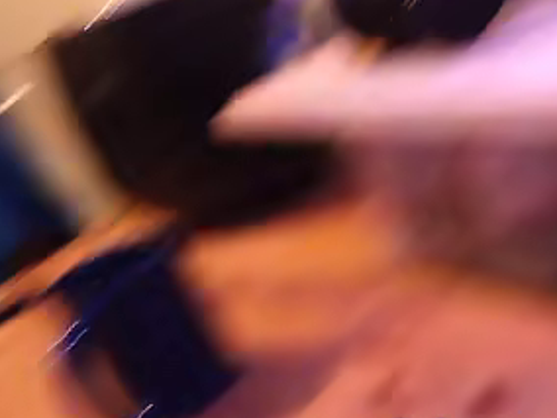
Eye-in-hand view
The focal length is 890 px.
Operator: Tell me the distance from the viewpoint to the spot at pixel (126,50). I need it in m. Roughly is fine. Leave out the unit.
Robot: 0.80
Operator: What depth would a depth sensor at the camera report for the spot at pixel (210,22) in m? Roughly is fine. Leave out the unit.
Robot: 0.80
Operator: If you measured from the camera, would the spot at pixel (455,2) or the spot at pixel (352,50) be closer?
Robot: spot at pixel (455,2)
